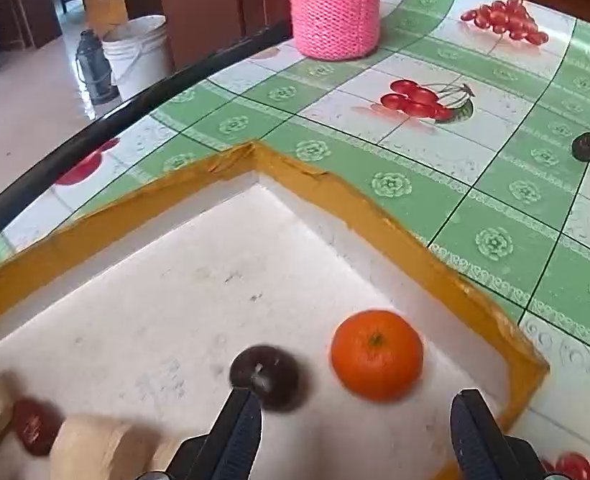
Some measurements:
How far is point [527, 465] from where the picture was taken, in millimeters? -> Roughly 72 millimeters
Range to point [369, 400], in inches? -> Roughly 6.4 inches
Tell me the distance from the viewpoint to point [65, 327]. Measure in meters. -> Roughly 0.199 meters
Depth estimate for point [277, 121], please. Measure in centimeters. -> Roughly 30.4 centimeters
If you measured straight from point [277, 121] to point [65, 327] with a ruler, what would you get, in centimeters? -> Roughly 19.2 centimeters
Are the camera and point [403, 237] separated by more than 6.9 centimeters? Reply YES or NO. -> YES
